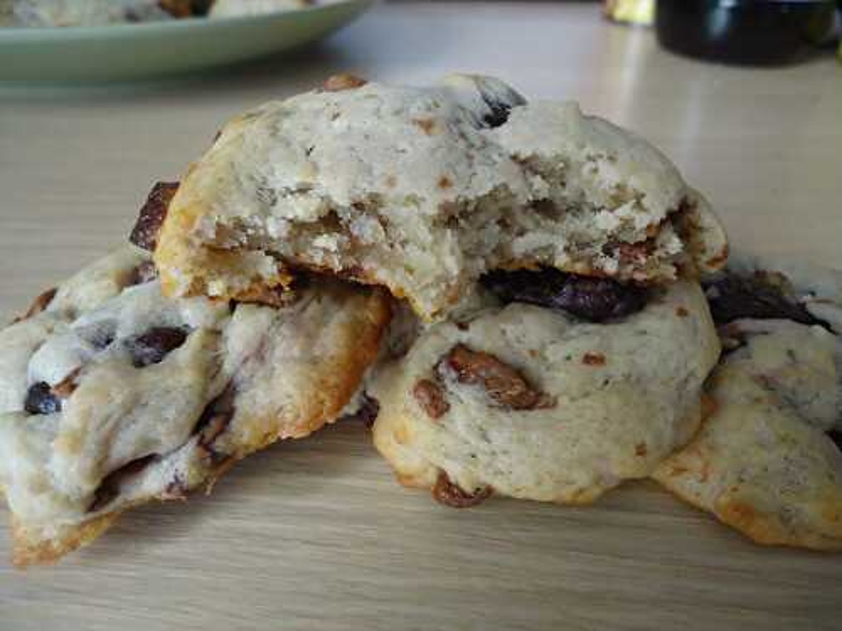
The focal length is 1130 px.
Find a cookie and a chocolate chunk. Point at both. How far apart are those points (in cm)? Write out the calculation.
Cookie: pixel (428, 197), depth ≈ 14.4 cm
Chocolate chunk: pixel (568, 293), depth ≈ 15.7 cm
Gap in the image plane ≈ 2.3 cm
Depth gap = 15.7 − 14.4 = 1.3 cm
Straight-line distance = √(gap in the image plane² + depth gap²) = √(2.3² + 1.3²) = 2.6 cm
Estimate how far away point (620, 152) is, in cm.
15.3
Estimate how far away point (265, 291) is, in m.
0.15
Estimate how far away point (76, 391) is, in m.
0.14
